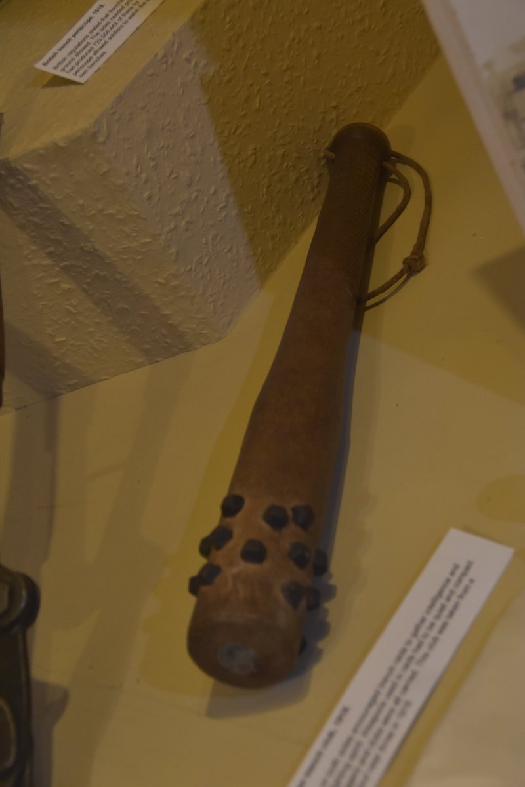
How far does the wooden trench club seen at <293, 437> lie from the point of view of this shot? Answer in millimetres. approximately 632 millimetres
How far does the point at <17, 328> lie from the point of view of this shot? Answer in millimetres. approximately 794 millimetres
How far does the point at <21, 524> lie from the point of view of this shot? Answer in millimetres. approximately 754 millimetres
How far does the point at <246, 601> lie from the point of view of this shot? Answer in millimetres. approximately 566 millimetres
